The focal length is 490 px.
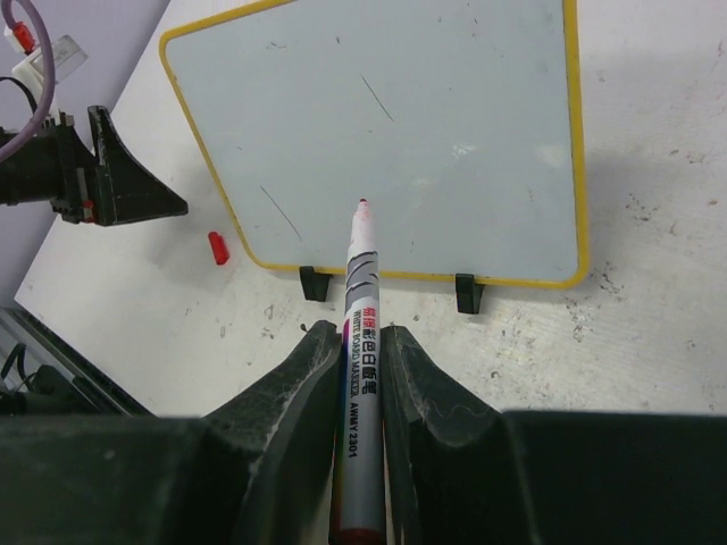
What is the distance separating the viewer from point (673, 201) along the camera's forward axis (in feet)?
1.086

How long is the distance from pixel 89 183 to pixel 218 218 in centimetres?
14.9

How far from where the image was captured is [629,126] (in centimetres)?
36.2

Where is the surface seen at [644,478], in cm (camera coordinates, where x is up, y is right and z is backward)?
(-1.2, 1.7, -2.9)

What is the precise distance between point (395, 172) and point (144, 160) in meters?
0.468

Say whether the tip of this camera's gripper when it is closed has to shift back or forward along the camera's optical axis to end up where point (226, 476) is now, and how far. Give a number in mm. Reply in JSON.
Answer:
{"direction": "back", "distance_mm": 111}

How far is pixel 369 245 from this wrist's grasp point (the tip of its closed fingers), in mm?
30

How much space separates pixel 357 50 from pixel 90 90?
0.624 meters

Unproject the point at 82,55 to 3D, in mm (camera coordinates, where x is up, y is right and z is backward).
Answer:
(187, -242, -423)

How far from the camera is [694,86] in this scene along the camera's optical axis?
0.348 m

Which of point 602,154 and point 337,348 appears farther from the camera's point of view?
point 602,154

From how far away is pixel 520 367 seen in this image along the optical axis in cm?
34.6

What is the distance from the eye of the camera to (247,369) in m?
0.468

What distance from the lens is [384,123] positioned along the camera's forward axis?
0.318 metres

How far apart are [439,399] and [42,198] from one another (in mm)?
460

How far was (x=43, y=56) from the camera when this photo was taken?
0.389 meters

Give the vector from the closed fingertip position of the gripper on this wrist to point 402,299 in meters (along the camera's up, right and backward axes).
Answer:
(-0.004, 0.034, -0.261)

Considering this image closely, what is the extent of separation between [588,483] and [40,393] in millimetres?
682

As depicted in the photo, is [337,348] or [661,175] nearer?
[337,348]

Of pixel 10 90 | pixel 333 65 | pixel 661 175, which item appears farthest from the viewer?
pixel 10 90

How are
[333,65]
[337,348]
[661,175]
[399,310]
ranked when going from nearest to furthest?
[337,348]
[333,65]
[661,175]
[399,310]

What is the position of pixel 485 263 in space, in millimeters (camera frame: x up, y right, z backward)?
(6, 86, -346)

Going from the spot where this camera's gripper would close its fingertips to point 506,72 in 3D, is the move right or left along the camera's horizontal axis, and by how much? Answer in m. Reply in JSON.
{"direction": "right", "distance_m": 0.079}

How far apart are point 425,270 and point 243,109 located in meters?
0.182

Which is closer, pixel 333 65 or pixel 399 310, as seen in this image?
pixel 333 65

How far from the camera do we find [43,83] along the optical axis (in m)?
0.392

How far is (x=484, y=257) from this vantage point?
0.342 meters
